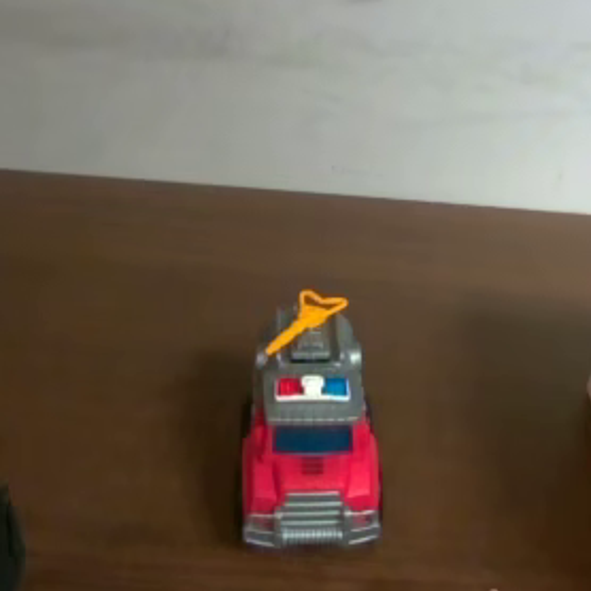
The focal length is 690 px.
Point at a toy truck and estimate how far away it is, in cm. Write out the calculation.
Location: (309, 449)
Opposite edges: (311, 292), (311, 545)
Span in pixels = 545 - 292 = 253 px
Real span ≈ 10.8 cm
Distance from the camera = focal length * real span / span in pixels = 690 * 10.8 / 253 = 29.5 cm
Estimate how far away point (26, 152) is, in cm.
64.5
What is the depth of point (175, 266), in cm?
50.3
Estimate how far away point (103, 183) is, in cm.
63.2
